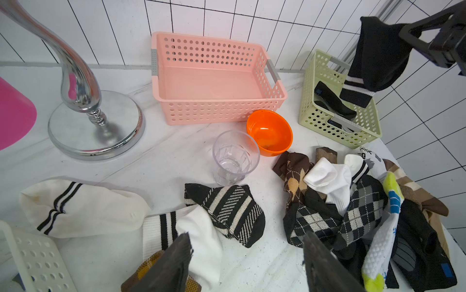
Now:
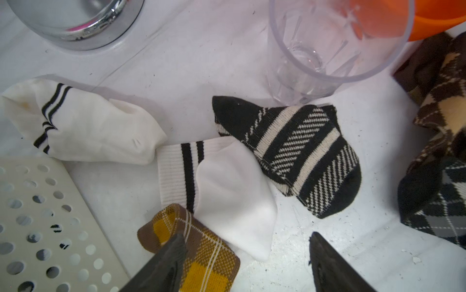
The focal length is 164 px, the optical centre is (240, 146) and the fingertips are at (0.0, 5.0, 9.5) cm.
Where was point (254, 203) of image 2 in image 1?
[209, 244]
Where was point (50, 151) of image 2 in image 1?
[52, 231]
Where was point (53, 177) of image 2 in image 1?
[50, 251]
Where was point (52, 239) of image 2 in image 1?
out of view
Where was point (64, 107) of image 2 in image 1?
[76, 197]
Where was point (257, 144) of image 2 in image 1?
[209, 206]
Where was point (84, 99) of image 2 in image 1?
[93, 190]
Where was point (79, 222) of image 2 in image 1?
[67, 287]
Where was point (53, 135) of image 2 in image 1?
[63, 218]
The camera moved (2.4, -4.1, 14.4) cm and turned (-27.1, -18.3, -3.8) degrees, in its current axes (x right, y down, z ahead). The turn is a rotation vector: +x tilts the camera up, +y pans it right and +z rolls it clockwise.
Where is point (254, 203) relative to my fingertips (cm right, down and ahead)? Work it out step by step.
Match in image 1: (209, 244)
Lens distortion: small, but non-square pixels can throw off triangulation
Estimated depth ≈ 14.7 cm
Right of the camera ≈ 1.3 cm
Down from the camera ≈ 4.8 cm
From the fingertips = (right, down, depth) - fingertips = (1.3, 4.8, 14.7) - (0.0, 5.0, 9.5) = (1.3, -0.2, 5.2) cm
Between the fingers? no
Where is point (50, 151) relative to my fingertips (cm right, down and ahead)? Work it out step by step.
Match in image 1: (52, 231)
Lens distortion: small
With the camera's turn undone = (52, 231) rotated by (27.1, 18.3, 3.8) degrees = (151, 131)
Disparity in x = 151 - 50 = 101 px
Pixels from centre = 151 - 240 = -89 px
Depth = (focal length * move right - pixels from centre * move ahead) / disparity = (164 * 2.4 - (-89) * 14.4) / 101 = (393.6 - (-1281.6)) / 101 = 1675.2 / 101 = 16.6 cm
Right of the camera = (x - centre x) * depth / focal length = (50 - 240) * 16.6 / 164 = -19.2 cm
Down from the camera = (y - centre y) * depth / focal length = (151 - 146) * 16.6 / 164 = 0.5 cm
From the fingertips = (right, down, depth) - fingertips = (-19.2, 0.5, 16.6) - (0.0, 5.0, 9.5) = (-19.2, -4.5, 7.1) cm
Between the fingers? no
